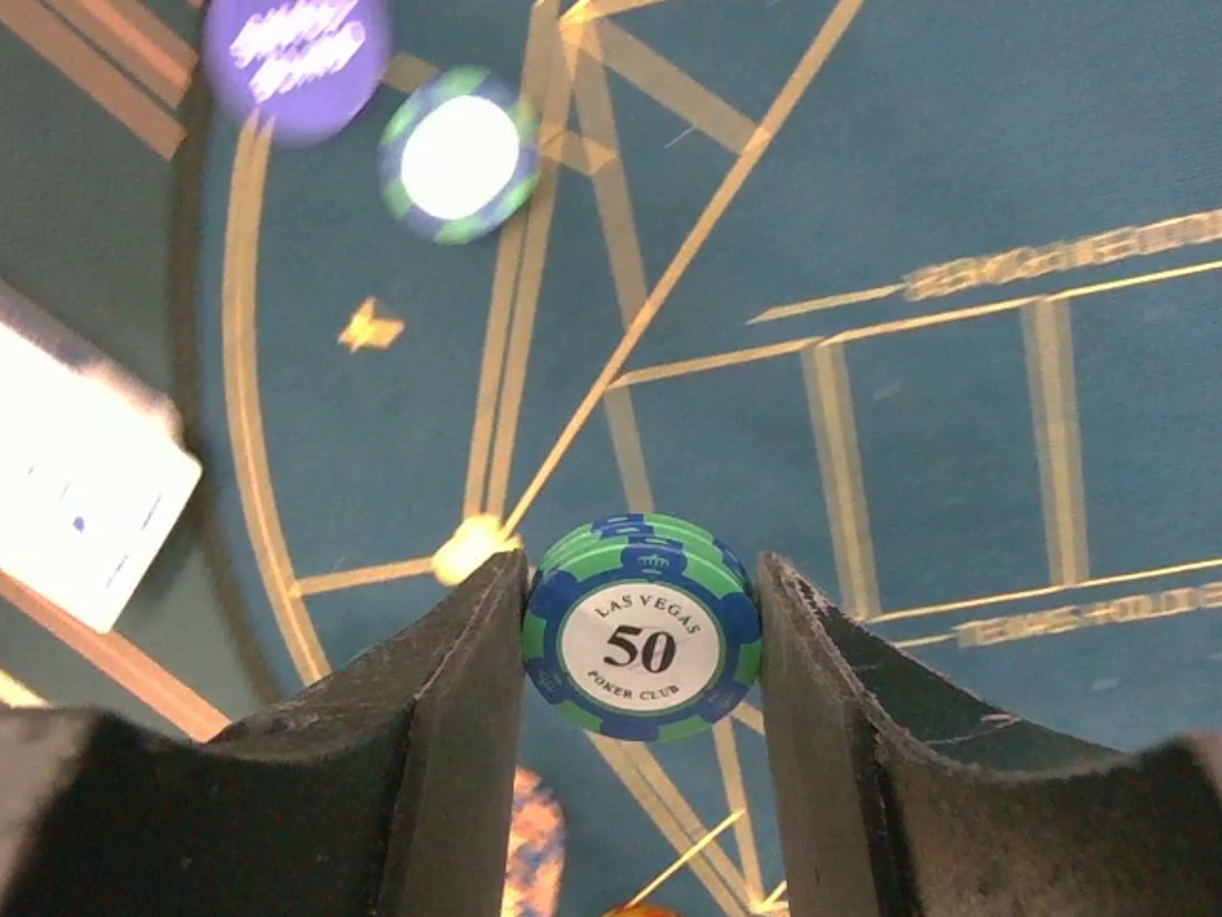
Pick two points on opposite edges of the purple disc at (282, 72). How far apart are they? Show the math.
Physical size ~ 5.0 cm
Edge pixels: (207, 72), (382, 72)
Size in pixels = 382 - 207 = 175 px
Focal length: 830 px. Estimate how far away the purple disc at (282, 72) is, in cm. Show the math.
Distance = focal length * physical size / size in pixels = 830 * 5.0 / 175 = 23.7 cm
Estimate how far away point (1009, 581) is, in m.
0.25
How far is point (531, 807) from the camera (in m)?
0.27
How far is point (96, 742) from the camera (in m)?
0.04
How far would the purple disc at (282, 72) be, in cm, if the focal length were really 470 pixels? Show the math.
Distance = focal length * physical size / size in pixels = 470 * 5.0 / 175 = 13.4 cm
